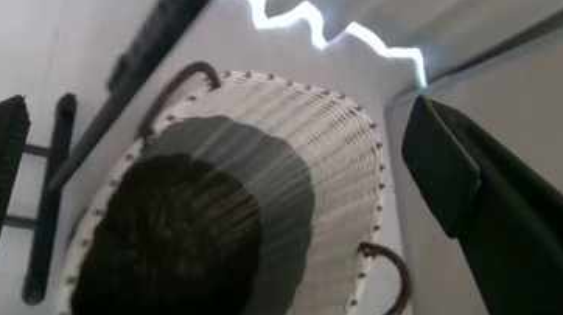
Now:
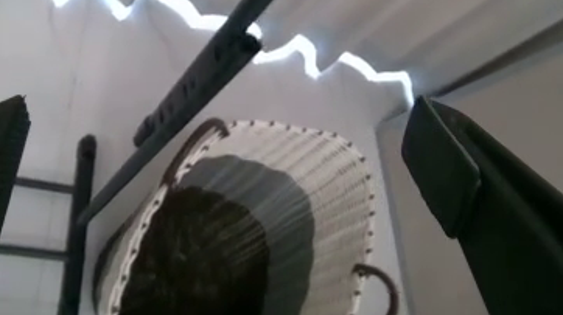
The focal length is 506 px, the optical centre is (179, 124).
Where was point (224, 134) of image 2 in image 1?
[215, 84]
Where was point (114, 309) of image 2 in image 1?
[70, 280]
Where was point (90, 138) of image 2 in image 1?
[70, 97]
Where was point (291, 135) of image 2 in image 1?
[293, 94]
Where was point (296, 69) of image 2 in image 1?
[301, 38]
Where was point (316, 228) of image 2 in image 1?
[316, 204]
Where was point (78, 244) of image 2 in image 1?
[50, 212]
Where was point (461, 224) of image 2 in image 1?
on the gripper
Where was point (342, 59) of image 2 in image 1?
[351, 30]
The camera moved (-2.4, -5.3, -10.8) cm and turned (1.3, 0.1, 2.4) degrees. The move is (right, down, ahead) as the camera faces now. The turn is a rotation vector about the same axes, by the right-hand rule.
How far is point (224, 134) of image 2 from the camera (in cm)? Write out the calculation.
Same point in image 1: (215, 84)
Lens distortion: small
Corrected for the turn = (215, 84) rotated by (-1.3, -0.1, -2.4) degrees = (213, 94)
Parallax in y = 94 - 134 = -40 px
Pixels from centre = 94 - 124 = -30 px
Depth = (focal length × move down - pixels from centre × move ahead) / parallax = (506 × (-5.3) - (-30) × (-10.8)) / (-40) = (-2681.8 - 324) / (-40) = -3005.8 / (-40) = 75.1 cm
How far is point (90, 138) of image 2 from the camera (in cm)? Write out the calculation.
Same point in image 1: (70, 97)
Lens distortion: small
Corrected for the turn = (70, 97) rotated by (-1.3, -0.1, -2.4) degrees = (68, 113)
Parallax in y = 113 - 138 = -25 px
Pixels from centre = 113 - 124 = -11 px
Depth = (focal length × move down - pixels from centre × move ahead) / parallax = (506 × (-5.3) - (-11) × (-10.8)) / (-25) = (-2681.8 - 118.8) / (-25) = -2800.6 / (-25) = 112.0 cm
